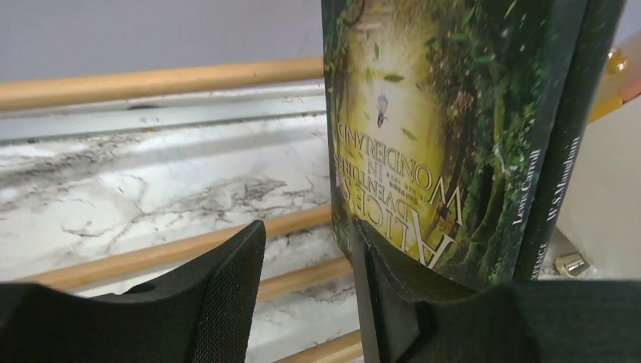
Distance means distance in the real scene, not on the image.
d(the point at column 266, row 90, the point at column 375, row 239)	0.278 m
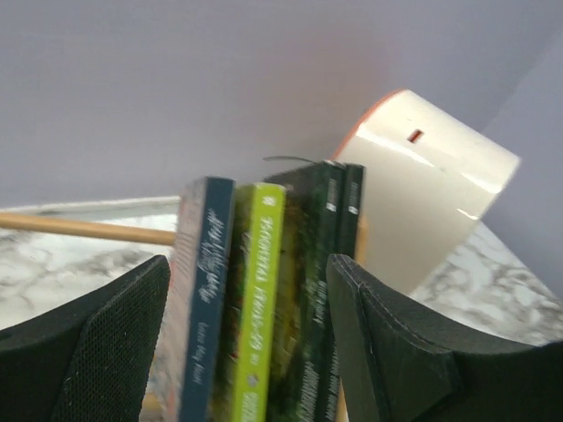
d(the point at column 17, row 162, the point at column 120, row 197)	0.143 m
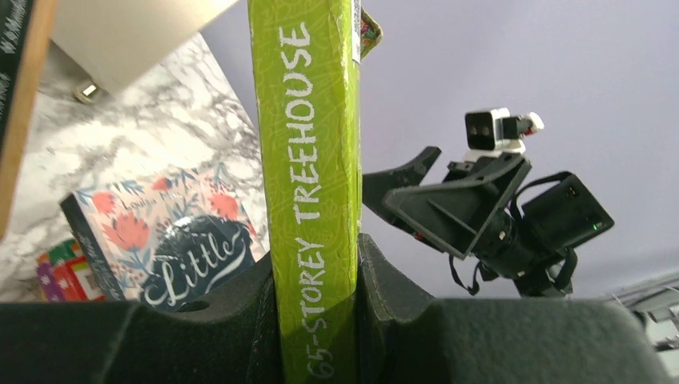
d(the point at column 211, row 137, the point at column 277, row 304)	0.613 m
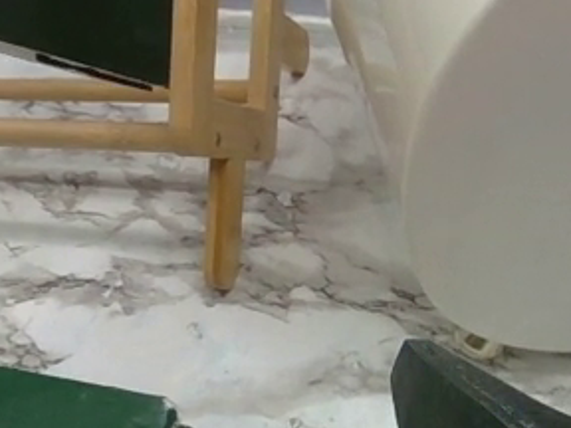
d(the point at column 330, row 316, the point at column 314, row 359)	0.028 m
